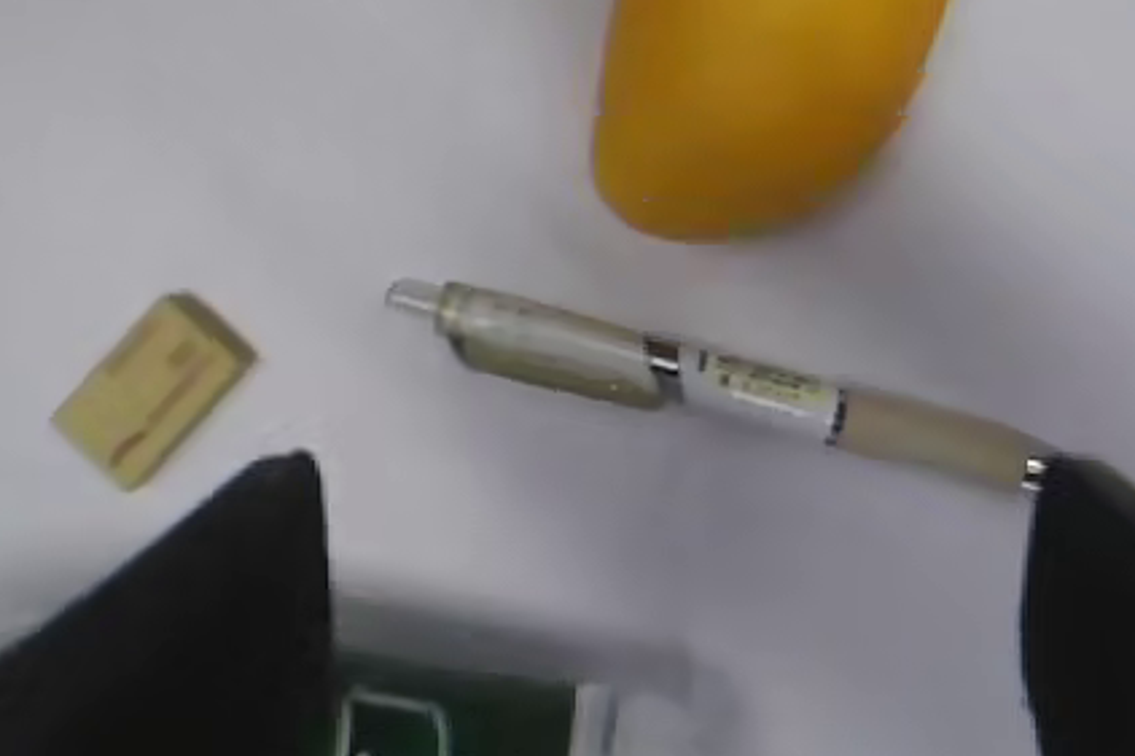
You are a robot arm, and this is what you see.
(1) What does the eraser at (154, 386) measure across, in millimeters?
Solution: Just about 22 millimeters.
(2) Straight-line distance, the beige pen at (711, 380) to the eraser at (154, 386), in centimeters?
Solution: Somewhere around 10.7 centimeters.
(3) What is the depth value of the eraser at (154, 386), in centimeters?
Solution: The camera is 25.3 centimeters from the eraser at (154, 386).
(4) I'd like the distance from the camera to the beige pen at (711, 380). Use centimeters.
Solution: Around 26.0 centimeters.
